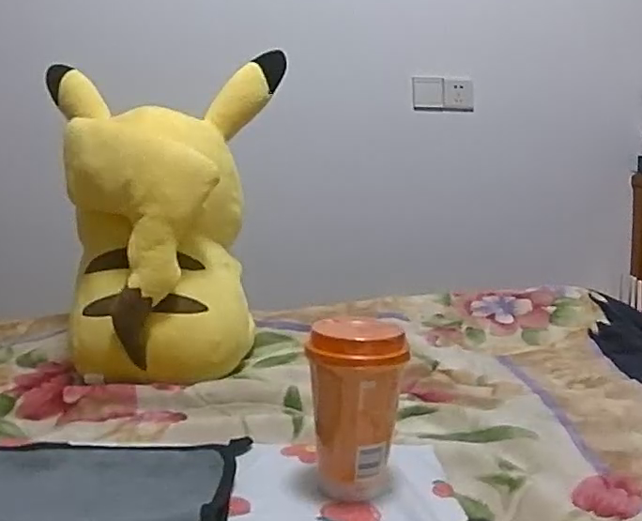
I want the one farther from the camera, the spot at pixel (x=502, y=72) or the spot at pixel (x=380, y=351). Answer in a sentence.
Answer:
Of the spot at pixel (x=502, y=72) and the spot at pixel (x=380, y=351), the camera is farther from the spot at pixel (x=502, y=72).
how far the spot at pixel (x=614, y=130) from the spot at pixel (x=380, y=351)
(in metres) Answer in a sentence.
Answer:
Between the spot at pixel (x=614, y=130) and the spot at pixel (x=380, y=351), the distance is 1.68 m.
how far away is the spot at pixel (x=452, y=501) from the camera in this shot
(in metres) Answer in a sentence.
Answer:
The photo places the spot at pixel (x=452, y=501) at a depth of 0.53 m.
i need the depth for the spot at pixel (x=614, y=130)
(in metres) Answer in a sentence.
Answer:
Looking through the camera, the spot at pixel (x=614, y=130) is about 1.90 m away.
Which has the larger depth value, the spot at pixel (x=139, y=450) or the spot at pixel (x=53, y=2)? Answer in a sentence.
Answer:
As for the spot at pixel (x=139, y=450) and the spot at pixel (x=53, y=2), the farther away is the spot at pixel (x=53, y=2).
